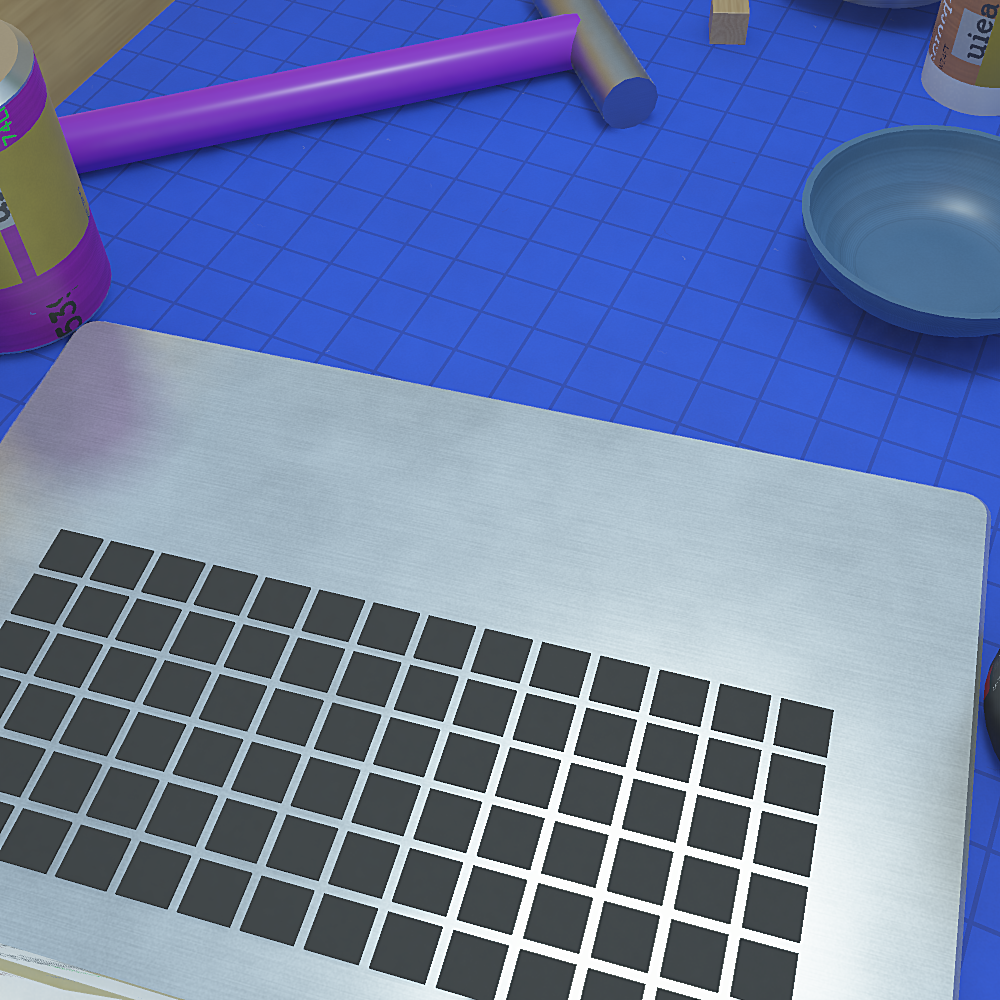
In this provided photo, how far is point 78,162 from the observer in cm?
55.7

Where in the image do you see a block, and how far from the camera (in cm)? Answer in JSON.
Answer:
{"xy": [728, 22], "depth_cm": 61.0}

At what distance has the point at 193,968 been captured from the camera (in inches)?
13.56

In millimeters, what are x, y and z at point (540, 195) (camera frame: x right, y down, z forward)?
(18, -134, 555)

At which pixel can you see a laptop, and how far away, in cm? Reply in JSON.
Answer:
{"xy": [466, 698], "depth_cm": 39.1}

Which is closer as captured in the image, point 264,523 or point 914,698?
point 914,698

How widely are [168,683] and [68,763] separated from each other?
0.123 ft

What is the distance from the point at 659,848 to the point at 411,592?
11.6 centimetres

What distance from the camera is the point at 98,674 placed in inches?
15.73

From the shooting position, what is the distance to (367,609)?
1.355 feet

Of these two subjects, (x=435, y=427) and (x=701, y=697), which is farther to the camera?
(x=435, y=427)

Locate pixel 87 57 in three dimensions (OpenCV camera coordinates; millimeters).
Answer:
(-275, -295, 843)

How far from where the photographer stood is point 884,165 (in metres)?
0.531

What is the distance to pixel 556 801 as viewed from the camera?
1.217ft

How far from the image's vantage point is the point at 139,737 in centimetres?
38.6

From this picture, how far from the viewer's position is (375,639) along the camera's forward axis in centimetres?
40.5

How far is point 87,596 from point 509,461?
150 millimetres

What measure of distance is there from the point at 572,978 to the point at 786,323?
275 mm

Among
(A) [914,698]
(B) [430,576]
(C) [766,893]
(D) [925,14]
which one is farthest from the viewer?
(D) [925,14]
